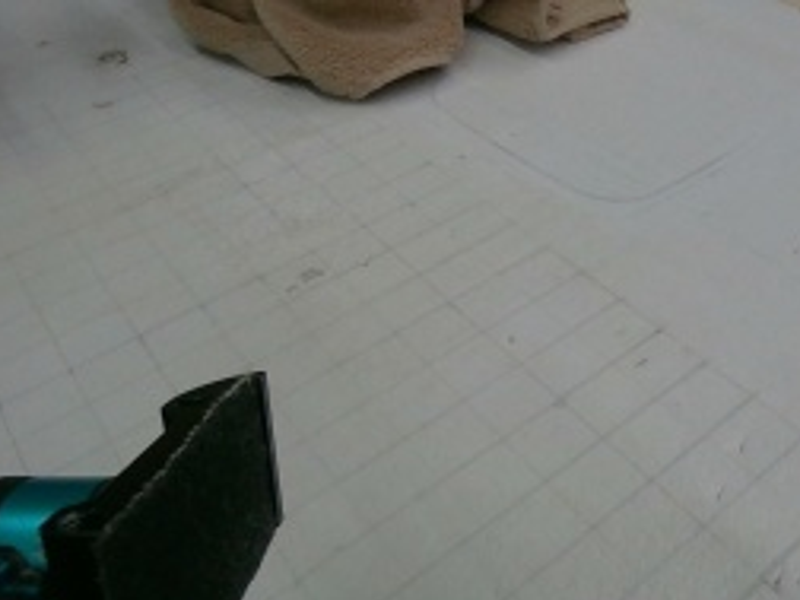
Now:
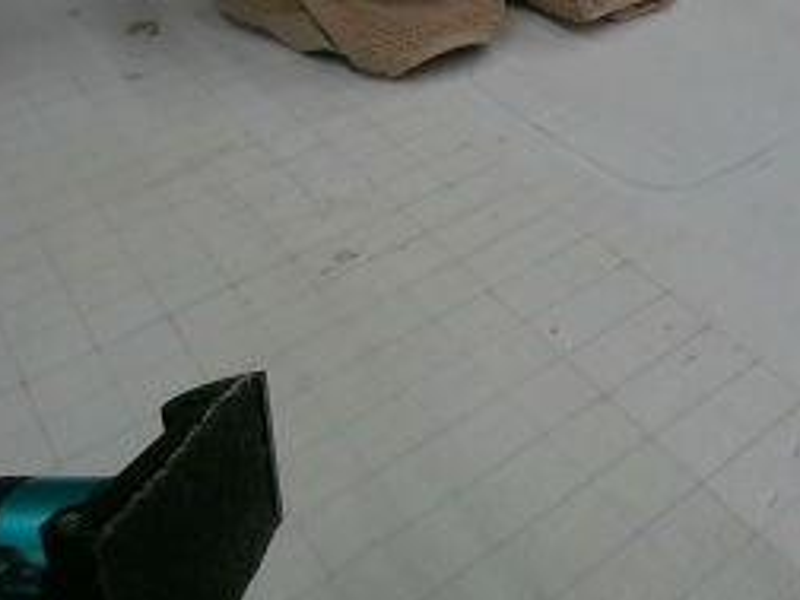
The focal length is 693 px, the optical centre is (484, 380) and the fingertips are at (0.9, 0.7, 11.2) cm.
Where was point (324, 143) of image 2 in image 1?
[290, 165]
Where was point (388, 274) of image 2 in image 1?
[353, 290]
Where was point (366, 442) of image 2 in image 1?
[333, 451]
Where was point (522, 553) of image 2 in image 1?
[482, 551]
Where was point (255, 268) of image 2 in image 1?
[224, 288]
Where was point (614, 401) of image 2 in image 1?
[569, 405]
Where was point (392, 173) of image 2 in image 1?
[356, 192]
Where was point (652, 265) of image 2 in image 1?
[605, 273]
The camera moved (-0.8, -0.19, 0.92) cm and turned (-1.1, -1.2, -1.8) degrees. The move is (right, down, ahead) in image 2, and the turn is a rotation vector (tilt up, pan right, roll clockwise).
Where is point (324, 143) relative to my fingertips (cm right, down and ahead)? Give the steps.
Match in image 1: (290, 165)
Lens distortion: small, but the parallax is too slight for a reliable depth
Depth by eye: about 30.0 cm
Right of the camera = (x - centre x) * depth / focal length = (324 - 484) * 30.0 / 693 = -6.9 cm
Down from the camera = (y - centre y) * depth / focal length = (143 - 380) * 30.0 / 693 = -10.3 cm
Offset = (right, down, depth) - fingertips = (-6.9, -10.3, 30.0) - (0.9, 0.7, 11.2) = (-7.8, -11.0, 18.8) cm
Between the fingers? no
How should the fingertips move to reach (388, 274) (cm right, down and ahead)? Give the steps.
Match in image 1: (353, 290)
Lens distortion: small, but the parallax is too slight for a reliable depth
Depth by eye: about 24.5 cm
Right of the camera = (x - centre x) * depth / focal length = (388 - 484) * 24.5 / 693 = -3.4 cm
Down from the camera = (y - centre y) * depth / focal length = (274 - 380) * 24.5 / 693 = -3.7 cm
Offset = (right, down, depth) - fingertips = (-3.4, -3.7, 24.5) - (0.9, 0.7, 11.2) = (-4.3, -4.4, 13.3) cm
Between the fingers? no
